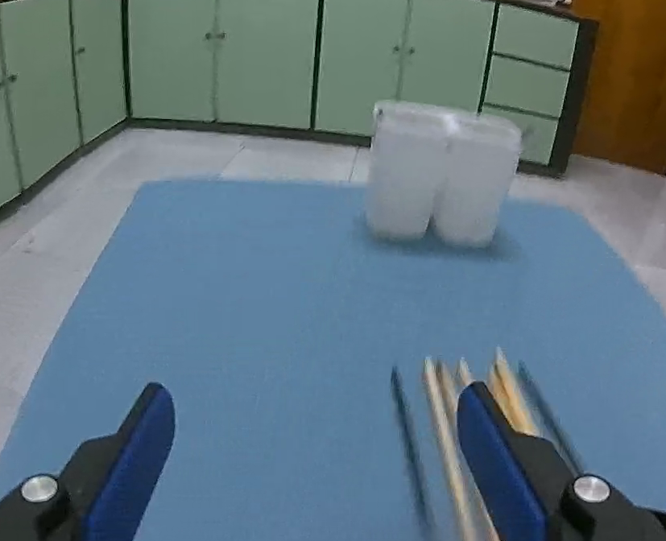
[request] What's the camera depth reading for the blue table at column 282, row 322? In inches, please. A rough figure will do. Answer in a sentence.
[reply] In this image, the depth of the blue table at column 282, row 322 is roughly 15 inches.
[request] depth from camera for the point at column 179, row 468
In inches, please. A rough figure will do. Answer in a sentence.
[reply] The point at column 179, row 468 has a depth from the camera of 11 inches.
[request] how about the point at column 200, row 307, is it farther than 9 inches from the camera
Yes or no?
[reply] Yes.
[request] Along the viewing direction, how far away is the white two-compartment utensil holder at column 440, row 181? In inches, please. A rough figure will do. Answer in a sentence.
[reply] The image puts the white two-compartment utensil holder at column 440, row 181 at a depth of 19 inches.
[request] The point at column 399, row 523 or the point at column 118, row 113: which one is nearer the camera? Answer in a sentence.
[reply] Of the point at column 399, row 523 and the point at column 118, row 113, the shallower in depth is the point at column 399, row 523.
